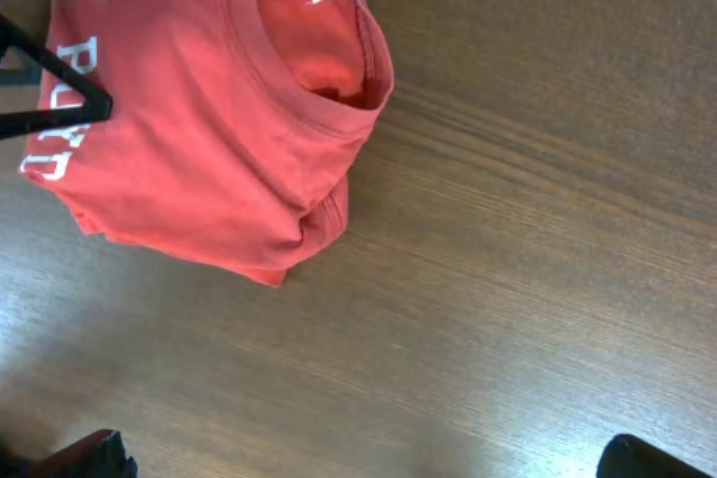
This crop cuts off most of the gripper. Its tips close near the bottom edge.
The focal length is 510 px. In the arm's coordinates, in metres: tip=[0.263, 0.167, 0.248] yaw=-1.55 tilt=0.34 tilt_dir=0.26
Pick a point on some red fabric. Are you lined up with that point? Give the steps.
Red fabric: at (244, 77)
Going straight down, the gripper lands at: (396, 286)
Error right in the image ≈ -0.082 m
Error up in the image ≈ 0.124 m
Image right, in the arm's axes = (cos(yaw), sin(yaw)) = (cos(-1.55), sin(-1.55)) = (0.021, -1.000)
Image up, in the arm's axes = (-sin(yaw), cos(yaw)) = (1.000, 0.021)
Move = error right * image right + error up * image up = -0.082 * (0.021, -1.000) + 0.124 * (1.000, 0.021) = (0.122, 0.085) m
Goal = tip + move = (0.263, 0.167) + (0.122, 0.085) = (0.385, 0.252) m
Length of the move = sqrt(0.122^2 + 0.085^2) = 0.149 m
Lined up (within 0.02 m)? 0.149 >= 0.02, so no
